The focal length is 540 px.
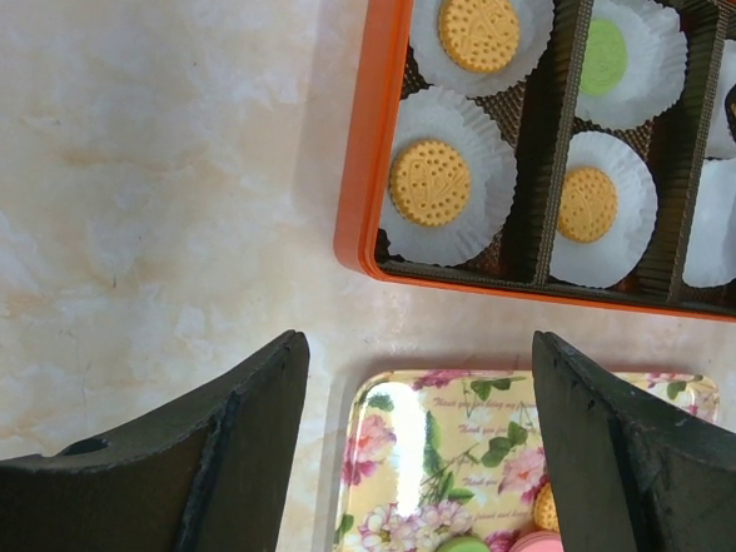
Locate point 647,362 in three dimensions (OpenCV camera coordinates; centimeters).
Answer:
(21.0, 6.5, 38.7)

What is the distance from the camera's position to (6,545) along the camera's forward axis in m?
0.048

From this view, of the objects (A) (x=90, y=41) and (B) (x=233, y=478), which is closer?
(B) (x=233, y=478)

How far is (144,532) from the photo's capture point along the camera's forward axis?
0.063m

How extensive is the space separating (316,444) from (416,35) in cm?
23.6

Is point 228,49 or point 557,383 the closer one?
point 557,383

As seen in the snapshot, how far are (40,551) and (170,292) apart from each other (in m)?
0.240

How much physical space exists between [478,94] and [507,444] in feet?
0.726

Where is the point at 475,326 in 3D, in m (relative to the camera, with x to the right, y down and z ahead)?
(0.068, 0.032, 0.337)

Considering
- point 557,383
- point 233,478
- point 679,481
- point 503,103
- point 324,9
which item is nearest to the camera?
point 679,481

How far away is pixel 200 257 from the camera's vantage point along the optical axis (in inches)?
11.19

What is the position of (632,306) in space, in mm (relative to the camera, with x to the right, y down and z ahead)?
(155, 18, 303)

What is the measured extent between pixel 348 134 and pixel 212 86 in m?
0.073

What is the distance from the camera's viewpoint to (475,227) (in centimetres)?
31.3

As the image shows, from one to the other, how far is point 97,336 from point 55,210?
62 mm

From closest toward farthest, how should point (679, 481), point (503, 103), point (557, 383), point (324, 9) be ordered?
point (679, 481), point (557, 383), point (324, 9), point (503, 103)

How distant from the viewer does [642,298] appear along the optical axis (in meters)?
0.326

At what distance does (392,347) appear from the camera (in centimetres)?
32.2

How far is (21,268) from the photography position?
0.858ft

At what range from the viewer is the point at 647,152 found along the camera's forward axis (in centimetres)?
35.0

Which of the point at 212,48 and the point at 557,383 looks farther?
the point at 212,48

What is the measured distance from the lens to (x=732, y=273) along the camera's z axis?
0.377 m

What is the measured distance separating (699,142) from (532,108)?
112mm
